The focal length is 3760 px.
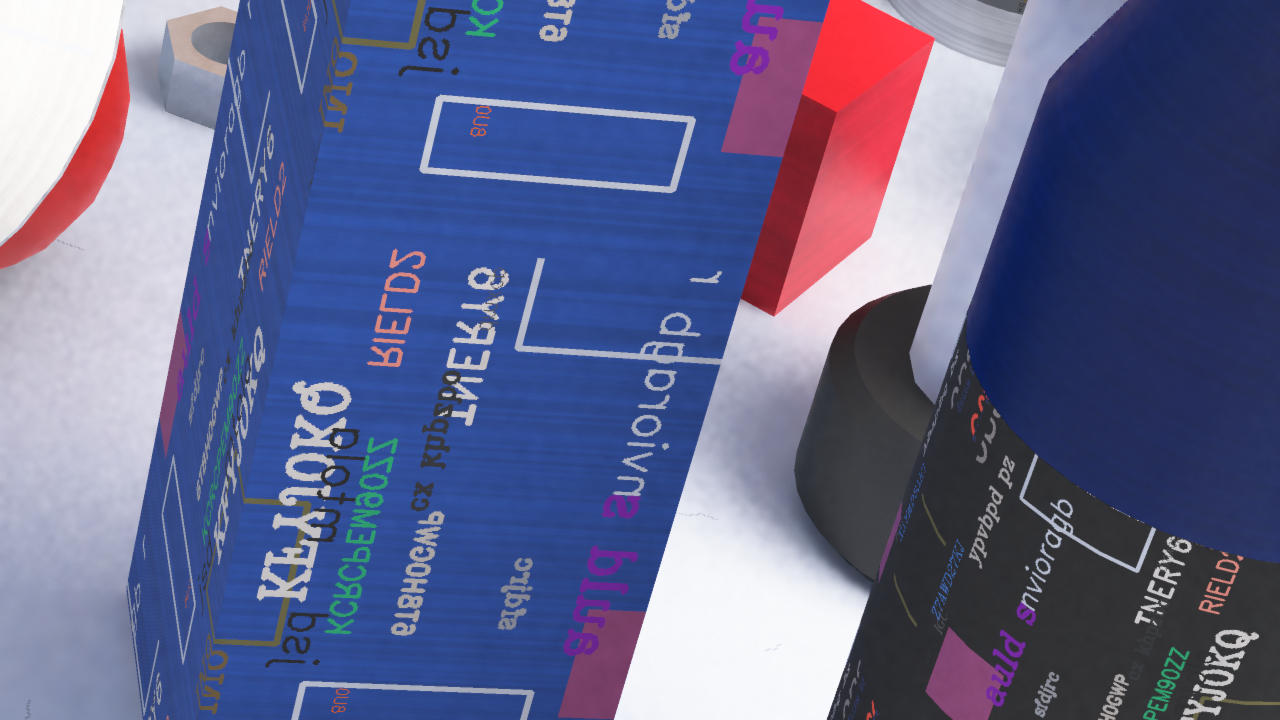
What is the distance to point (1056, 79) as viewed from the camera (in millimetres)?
511

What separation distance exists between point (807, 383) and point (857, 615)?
7.2cm

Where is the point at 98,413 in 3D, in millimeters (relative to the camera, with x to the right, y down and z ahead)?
(-102, 10, 711)

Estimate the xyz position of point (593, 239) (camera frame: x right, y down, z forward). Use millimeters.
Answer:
(-7, -18, 551)

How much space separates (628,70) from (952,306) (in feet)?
0.60

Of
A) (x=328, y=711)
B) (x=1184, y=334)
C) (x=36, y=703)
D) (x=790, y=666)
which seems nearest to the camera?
(x=1184, y=334)

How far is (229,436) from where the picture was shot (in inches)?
22.99

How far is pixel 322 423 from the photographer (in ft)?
1.85

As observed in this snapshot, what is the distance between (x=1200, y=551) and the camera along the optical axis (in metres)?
0.50

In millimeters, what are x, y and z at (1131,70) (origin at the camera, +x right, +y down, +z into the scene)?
(64, -38, 491)

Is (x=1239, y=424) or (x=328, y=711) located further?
(x=328, y=711)

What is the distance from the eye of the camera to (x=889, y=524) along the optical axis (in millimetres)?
710

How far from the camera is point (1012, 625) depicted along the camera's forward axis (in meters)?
0.52

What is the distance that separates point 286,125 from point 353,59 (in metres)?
0.04

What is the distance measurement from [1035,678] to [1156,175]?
0.08 m

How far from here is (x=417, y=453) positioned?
0.57 meters

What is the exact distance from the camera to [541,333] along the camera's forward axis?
56.0cm

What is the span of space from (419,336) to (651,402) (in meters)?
0.04

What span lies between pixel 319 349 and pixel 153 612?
10.5 centimetres

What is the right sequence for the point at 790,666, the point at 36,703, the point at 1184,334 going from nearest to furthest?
the point at 1184,334, the point at 36,703, the point at 790,666

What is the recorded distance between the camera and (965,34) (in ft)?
2.92

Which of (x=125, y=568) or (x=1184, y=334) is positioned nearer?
(x=1184, y=334)
